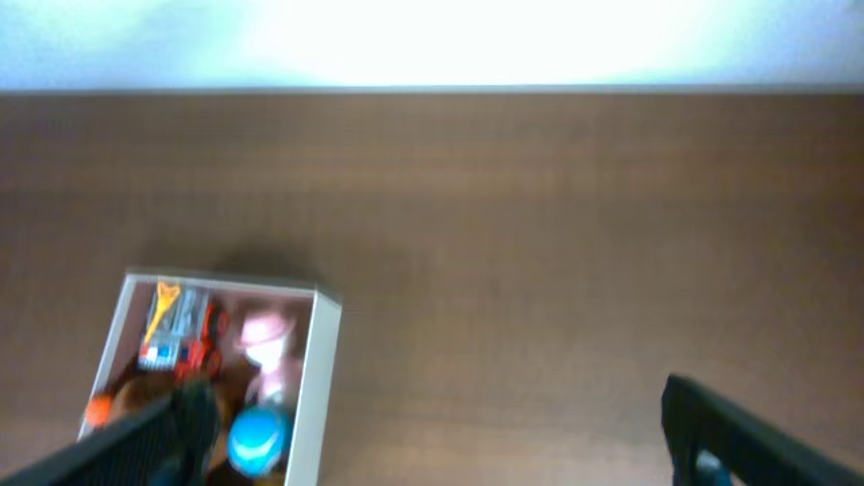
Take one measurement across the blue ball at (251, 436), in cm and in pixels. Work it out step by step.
Real size ≈ 5.3 cm
Edges: (231, 426), (284, 453)
Size in the image = √((284 − 231)² + (453 − 426)²) = 59 px
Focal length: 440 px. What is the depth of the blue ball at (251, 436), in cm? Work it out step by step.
Depth = focal length × real size ÷ size in the image = 440 × 5.3 ÷ 59 = 39.5 cm
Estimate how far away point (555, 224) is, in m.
0.507
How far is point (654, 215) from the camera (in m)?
0.504
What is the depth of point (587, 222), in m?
0.506
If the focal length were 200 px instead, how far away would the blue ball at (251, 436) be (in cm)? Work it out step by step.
Depth = focal length × real size ÷ size in the image = 200 × 5.3 ÷ 59 = 18.0 cm
